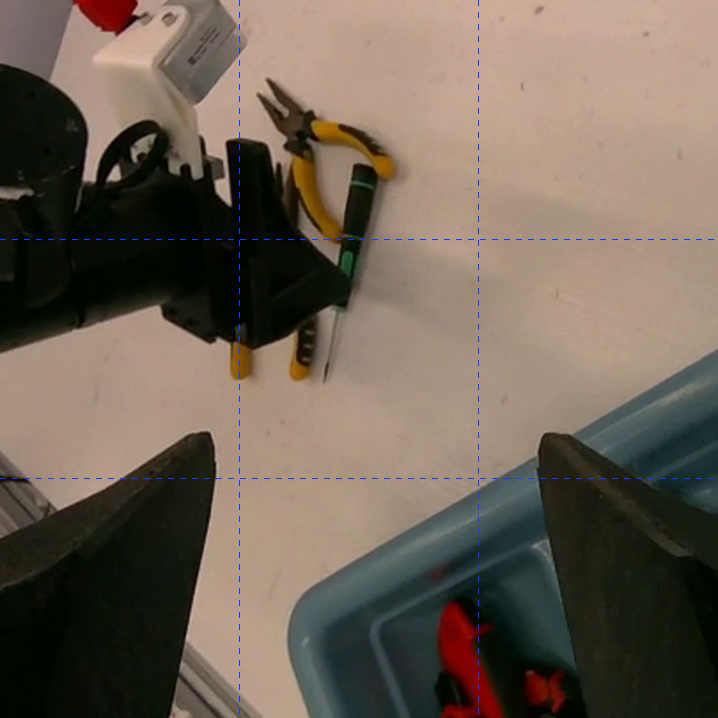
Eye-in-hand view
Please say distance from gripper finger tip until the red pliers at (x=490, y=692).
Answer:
23.3 cm
